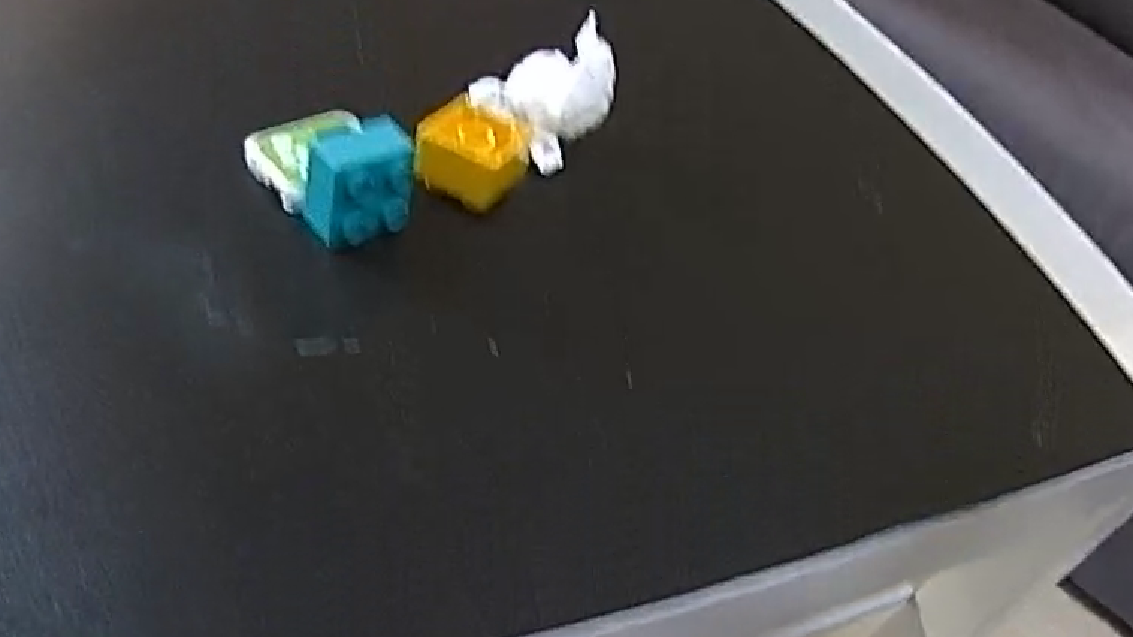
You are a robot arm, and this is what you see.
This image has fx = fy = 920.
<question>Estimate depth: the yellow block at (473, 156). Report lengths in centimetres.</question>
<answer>About 31 centimetres from the camera.</answer>
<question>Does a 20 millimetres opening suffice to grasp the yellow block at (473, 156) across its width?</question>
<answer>No</answer>
